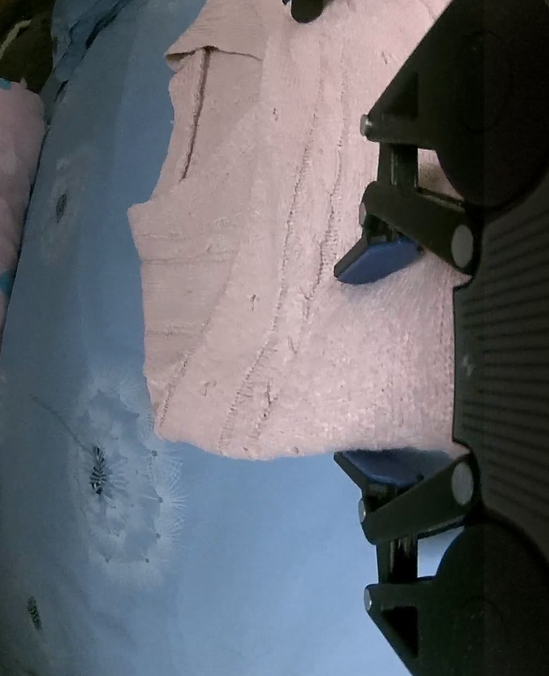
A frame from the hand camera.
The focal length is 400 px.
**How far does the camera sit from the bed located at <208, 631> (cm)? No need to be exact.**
19

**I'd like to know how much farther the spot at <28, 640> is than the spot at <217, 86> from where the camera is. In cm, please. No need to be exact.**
18

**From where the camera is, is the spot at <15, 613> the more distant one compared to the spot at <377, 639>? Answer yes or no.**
yes

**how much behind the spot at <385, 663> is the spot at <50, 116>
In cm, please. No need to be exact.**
47

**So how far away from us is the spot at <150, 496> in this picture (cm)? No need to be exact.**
24

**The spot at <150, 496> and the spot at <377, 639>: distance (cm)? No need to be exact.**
17

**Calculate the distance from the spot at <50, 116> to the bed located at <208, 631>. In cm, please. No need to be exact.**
82

